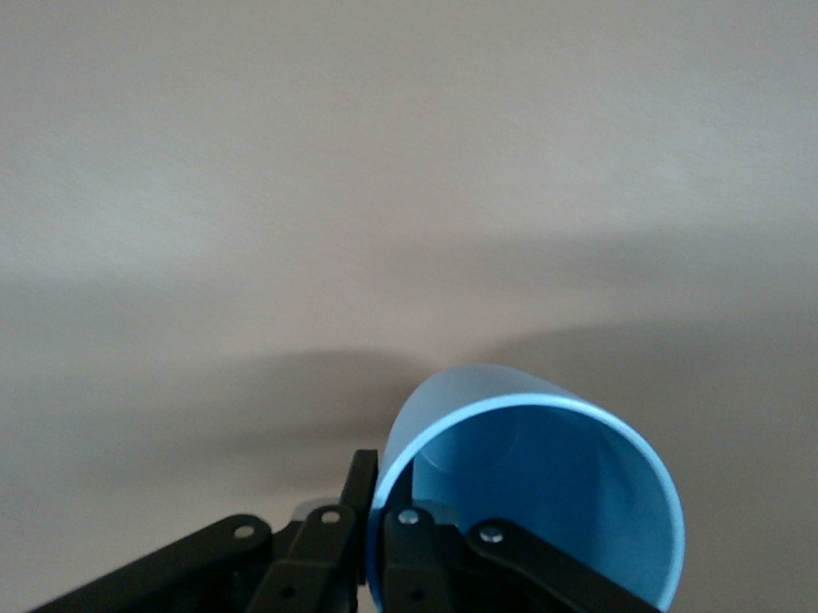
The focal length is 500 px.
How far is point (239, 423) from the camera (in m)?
0.27
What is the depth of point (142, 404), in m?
0.26
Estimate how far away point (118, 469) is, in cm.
26.4
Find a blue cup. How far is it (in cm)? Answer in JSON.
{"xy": [501, 443], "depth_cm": 23.7}
